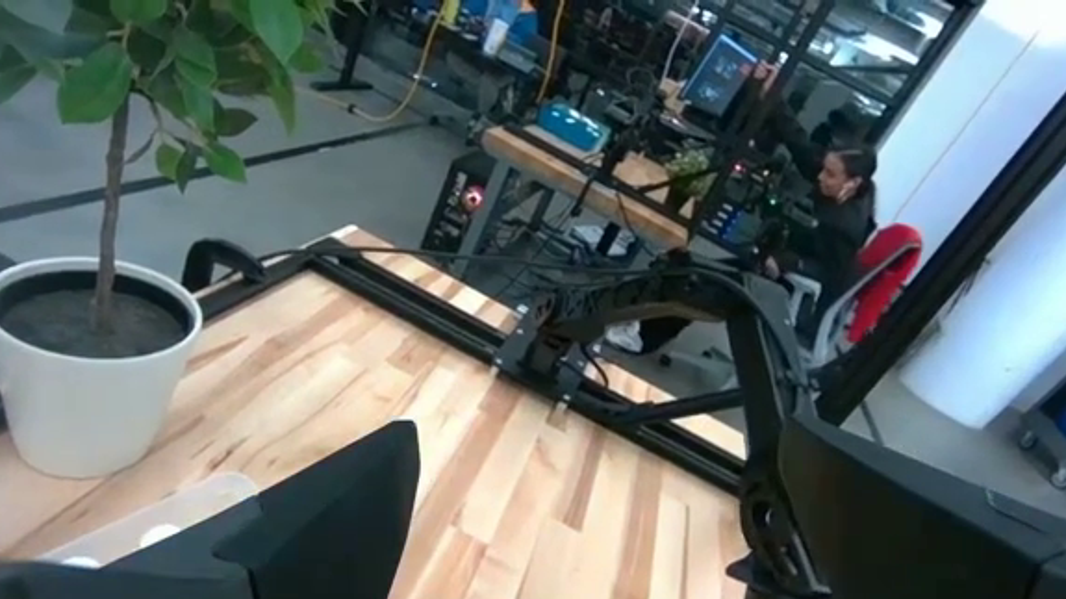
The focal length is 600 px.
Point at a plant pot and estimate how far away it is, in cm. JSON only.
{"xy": [88, 397], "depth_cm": 42.2}
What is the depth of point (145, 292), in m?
0.498
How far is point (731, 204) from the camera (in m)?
2.402
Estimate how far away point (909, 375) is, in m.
4.774
